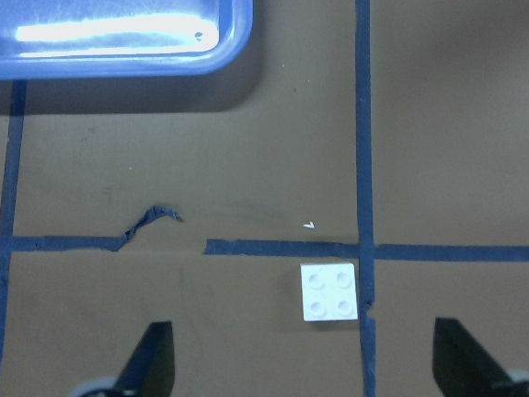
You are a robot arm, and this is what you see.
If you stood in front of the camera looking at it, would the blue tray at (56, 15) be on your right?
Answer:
yes
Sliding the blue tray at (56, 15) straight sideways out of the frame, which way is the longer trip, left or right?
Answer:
right
